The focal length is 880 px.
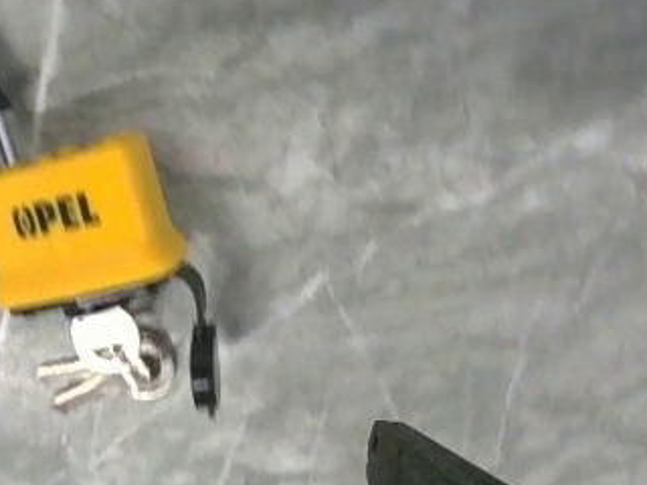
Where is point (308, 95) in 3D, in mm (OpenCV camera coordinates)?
(-5, -36, 228)

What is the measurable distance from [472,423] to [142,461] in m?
0.10

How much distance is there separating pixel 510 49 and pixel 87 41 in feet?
0.34

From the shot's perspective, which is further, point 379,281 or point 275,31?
point 379,281

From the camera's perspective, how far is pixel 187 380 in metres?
0.25

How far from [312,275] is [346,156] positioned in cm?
3.3

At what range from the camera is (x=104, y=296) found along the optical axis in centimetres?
21.8

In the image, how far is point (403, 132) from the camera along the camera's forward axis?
9.13 inches

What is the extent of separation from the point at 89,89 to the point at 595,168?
0.420 feet

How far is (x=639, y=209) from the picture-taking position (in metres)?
0.24

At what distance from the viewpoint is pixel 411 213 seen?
23.8cm

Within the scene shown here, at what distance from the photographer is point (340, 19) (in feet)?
0.73

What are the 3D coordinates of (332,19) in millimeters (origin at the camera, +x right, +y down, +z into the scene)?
(1, -54, 223)

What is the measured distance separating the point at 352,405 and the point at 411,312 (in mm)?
32

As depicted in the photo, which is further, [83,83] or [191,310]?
[191,310]

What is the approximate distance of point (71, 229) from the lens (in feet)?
0.68

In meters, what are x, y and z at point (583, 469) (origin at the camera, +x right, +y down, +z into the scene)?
(0.072, 0.065, 0.264)

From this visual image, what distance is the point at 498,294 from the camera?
24.6 cm

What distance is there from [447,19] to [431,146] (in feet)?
0.10

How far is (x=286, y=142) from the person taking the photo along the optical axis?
23.1 centimetres
